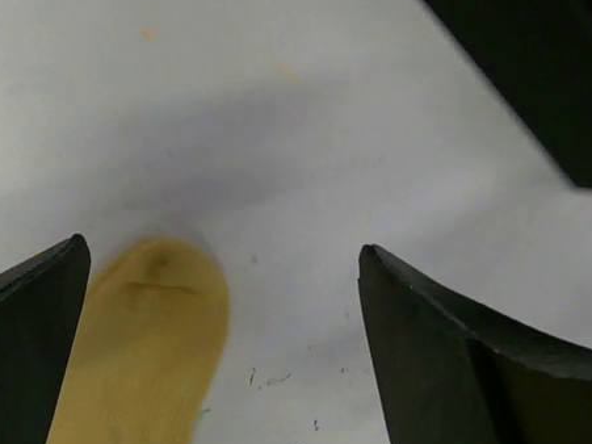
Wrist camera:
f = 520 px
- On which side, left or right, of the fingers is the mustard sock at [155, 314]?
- Compared with the jaws, the mustard sock at [155, 314] is off to the left.
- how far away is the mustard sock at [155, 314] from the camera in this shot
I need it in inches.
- The depth of the mustard sock at [155, 314] is 9.1 inches.
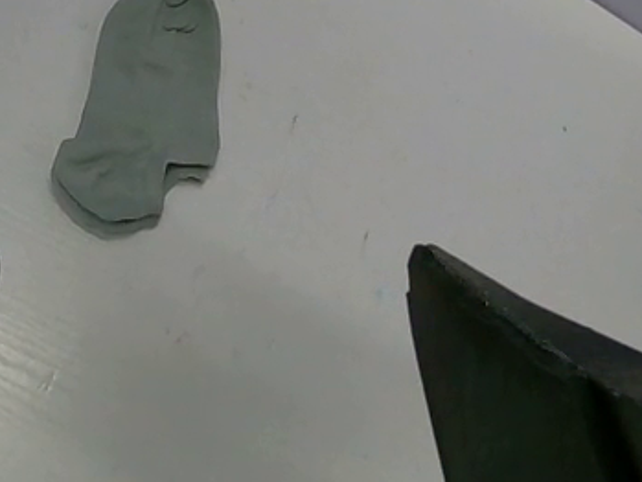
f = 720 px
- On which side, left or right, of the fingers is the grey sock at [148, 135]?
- Compared with the jaws, the grey sock at [148, 135] is off to the left.
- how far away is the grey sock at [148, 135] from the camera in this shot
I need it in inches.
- The depth of the grey sock at [148, 135] is 16.1 inches.
